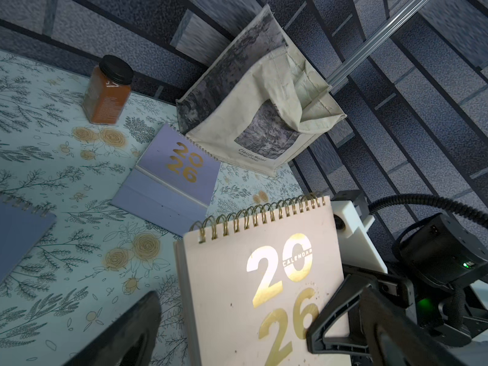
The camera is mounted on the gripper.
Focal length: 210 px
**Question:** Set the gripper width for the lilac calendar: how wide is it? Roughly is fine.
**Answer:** 0.15 meters

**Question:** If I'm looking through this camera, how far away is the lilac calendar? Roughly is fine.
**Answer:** 0.38 meters

